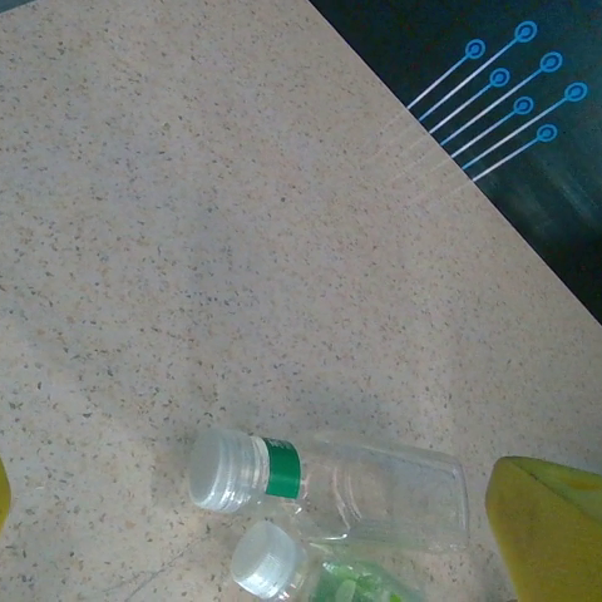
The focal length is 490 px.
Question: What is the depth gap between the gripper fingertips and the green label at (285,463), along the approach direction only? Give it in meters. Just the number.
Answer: 0.117

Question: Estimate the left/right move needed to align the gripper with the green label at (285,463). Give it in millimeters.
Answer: 20 right

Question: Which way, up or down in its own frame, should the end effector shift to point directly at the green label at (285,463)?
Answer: down

